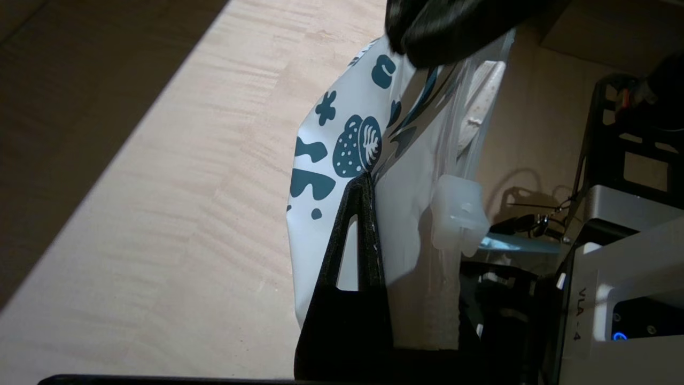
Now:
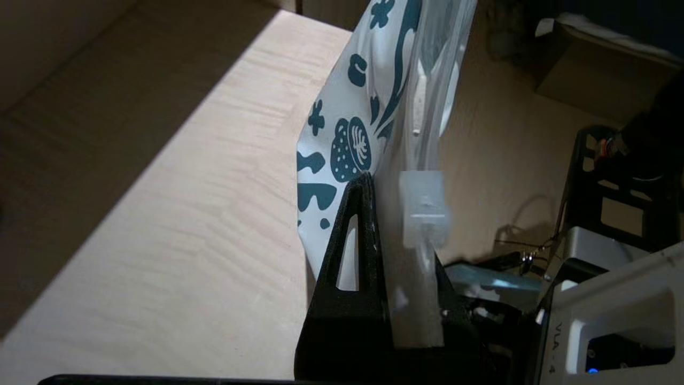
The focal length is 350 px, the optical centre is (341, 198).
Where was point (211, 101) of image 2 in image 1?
[192, 64]
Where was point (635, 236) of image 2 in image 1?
[660, 192]
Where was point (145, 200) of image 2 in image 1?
[125, 182]
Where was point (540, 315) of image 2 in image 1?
[561, 280]
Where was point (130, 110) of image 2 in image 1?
[100, 79]
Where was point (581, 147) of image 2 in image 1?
[600, 99]
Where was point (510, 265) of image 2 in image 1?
[522, 228]
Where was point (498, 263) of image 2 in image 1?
[511, 227]
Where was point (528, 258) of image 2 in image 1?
[543, 220]
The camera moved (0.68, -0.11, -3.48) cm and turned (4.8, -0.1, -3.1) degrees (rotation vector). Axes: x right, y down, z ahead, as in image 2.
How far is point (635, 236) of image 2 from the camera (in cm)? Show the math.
Same point in image 1: (660, 192)
Lens distortion: small
With the camera's turn undone = (660, 192) rotated by (-4.8, 0.1, 3.1) degrees = (662, 239)
Parallax in x = 662 − 635 = 27 px
Pixels from centre = 662 − 341 = 321 px
Depth = (focal length × move right − pixels from centre × move ahead) / parallax = (350 × 0.68 − 321 × (-3.48)) / 27 = (238 − (-1117.08)) / 27 = 1355.08 / 27 = 50.2 cm
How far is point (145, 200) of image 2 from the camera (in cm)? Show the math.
Same point in image 1: (125, 182)
Lens distortion: small
With the camera's turn undone = (125, 182) rotated by (-4.8, 0.1, 3.1) degrees = (127, 200)
Parallax in x = 127 − 145 = -18 px
Pixels from centre = 127 − 341 = -214 px
Depth = (focal length × move right − pixels from centre × move ahead) / parallax = (350 × 0.68 − (-214) × (-3.48)) / (-18) = (238 − 744.72) / (-18) = -506.72 / (-18) = 28.2 cm
